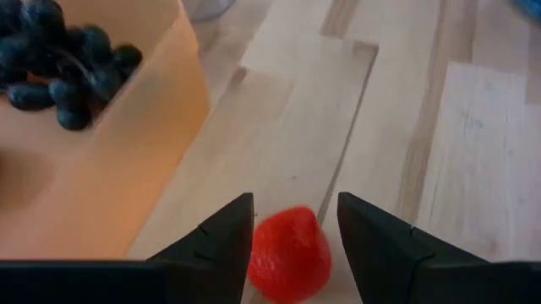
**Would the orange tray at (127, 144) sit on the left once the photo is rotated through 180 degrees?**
No.

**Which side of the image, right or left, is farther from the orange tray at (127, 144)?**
Right.

